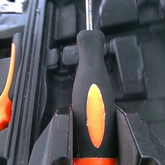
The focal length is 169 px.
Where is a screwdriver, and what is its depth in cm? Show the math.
Position in the image: (93, 104)
Opposite edges: (73, 89), (112, 88)
Apparent span = sqrt((112 - 73)^2 + (89 - 88)^2) = 39 px
Physical span ≈ 1.9 cm
Distance from the camera = focal length * physical span / apparent span = 169 * 1.9 / 39 = 8.2 cm
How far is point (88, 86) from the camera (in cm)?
8.1
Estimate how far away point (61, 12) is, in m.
0.182
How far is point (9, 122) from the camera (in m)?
0.141
